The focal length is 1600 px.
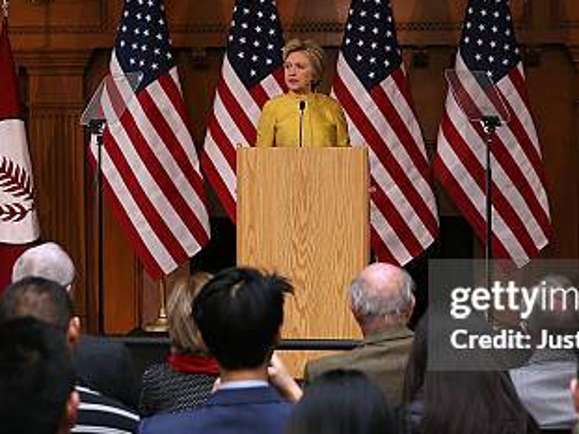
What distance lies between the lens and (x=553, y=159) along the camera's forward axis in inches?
354

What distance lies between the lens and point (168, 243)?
8.54 m

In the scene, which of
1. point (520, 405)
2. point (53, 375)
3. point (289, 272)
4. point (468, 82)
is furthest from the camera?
point (468, 82)

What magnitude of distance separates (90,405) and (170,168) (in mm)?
5126

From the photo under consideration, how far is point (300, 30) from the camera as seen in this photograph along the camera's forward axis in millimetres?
9054

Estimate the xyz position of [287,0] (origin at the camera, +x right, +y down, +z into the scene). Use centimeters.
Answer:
(-1, -122, 906)

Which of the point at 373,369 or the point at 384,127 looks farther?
the point at 384,127

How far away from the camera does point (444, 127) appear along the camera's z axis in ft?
27.8

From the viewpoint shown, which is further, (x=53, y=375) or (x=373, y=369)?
(x=373, y=369)

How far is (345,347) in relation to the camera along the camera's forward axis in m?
5.04

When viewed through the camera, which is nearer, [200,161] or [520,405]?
[520,405]

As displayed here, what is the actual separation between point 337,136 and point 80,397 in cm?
405

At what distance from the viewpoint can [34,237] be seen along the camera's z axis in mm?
8787

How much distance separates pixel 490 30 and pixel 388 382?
4.66 metres

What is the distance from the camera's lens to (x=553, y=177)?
29.5 ft

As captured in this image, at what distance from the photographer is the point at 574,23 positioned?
8909 mm

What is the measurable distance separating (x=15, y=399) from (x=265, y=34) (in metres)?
5.99

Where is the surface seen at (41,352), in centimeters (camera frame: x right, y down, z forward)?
(-42, 23, 274)

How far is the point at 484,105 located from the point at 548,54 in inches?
44.7

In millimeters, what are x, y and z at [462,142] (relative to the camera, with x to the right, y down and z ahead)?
(915, -393, 8437)

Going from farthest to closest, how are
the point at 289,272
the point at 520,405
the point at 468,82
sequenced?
the point at 468,82, the point at 289,272, the point at 520,405

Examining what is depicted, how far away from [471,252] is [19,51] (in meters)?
2.85

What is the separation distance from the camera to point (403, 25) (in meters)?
8.99
